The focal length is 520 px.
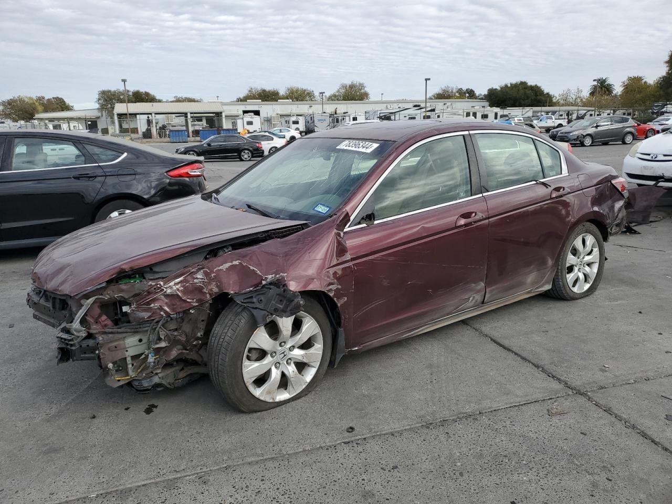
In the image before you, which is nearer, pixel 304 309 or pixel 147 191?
pixel 304 309

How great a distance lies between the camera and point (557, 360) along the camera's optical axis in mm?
3715

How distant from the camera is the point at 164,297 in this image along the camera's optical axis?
279cm

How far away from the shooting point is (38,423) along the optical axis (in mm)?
3059

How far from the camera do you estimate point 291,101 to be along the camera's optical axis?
72.9 metres

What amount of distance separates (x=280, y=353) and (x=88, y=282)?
3.69 feet

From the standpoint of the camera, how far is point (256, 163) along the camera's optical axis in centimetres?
475

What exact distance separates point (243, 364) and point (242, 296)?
39 centimetres

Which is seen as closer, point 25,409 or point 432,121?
point 25,409

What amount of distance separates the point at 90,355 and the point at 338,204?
1694mm

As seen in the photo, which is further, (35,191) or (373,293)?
(35,191)

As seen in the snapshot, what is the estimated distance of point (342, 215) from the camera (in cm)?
326

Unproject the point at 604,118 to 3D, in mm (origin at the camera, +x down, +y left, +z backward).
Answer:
(-7089, -14305, -27531)

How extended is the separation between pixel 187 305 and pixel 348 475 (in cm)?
122

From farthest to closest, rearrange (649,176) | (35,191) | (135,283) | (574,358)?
(649,176)
(35,191)
(574,358)
(135,283)

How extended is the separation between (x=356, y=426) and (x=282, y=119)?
5544 cm

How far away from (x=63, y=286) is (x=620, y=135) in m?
30.8

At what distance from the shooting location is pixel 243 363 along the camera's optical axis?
2.90 m

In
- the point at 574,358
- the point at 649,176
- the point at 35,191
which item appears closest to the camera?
the point at 574,358

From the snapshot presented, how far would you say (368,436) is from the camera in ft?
9.40

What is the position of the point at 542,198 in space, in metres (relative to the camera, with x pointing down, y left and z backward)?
(-0.44, -1.69, -4.23)

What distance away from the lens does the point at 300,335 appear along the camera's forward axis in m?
3.09

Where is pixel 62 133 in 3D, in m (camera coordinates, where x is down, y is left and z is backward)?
(-1.43, 3.31, -6.26)
